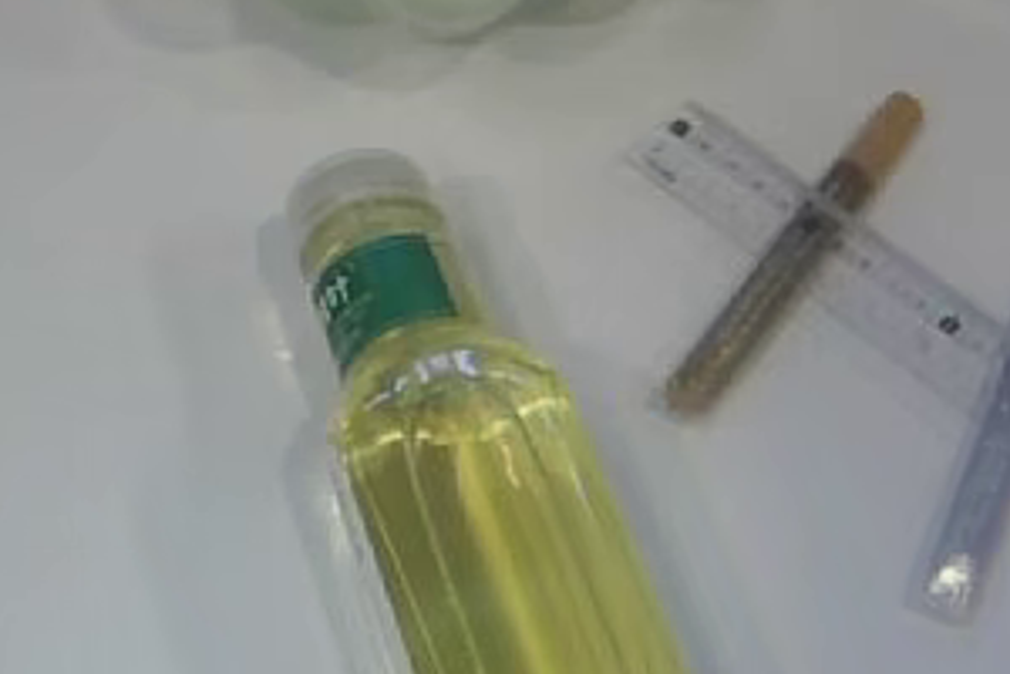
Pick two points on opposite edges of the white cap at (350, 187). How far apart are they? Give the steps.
Real size ≈ 3.4 cm
Edges: (288, 210), (412, 165)
Size in the image = √((412 - 288)² + (210 - 165)²) = 132 px
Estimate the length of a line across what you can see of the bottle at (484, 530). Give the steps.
Real size ≈ 5.7 cm
Edges: (377, 573), (605, 482)
Size in the image = √((605 - 377)² + (573 - 482)²) = 245 px
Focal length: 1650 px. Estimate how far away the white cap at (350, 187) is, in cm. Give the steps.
Distance from the camera = focal length × real size / size in the image = 1650 × 3.4 / 132 = 42.5 cm
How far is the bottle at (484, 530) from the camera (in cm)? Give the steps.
Distance from the camera = focal length × real size / size in the image = 1650 × 5.7 / 245 = 38.4 cm
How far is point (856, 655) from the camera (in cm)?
43.2
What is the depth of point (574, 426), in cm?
40.1
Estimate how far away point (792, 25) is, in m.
0.523
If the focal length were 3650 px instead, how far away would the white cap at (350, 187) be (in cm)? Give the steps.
Distance from the camera = focal length × real size / size in the image = 3650 × 3.4 / 132 = 94.0 cm
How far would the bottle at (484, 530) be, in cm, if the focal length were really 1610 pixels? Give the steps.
Distance from the camera = focal length × real size / size in the image = 1610 × 5.7 / 245 = 37.5 cm
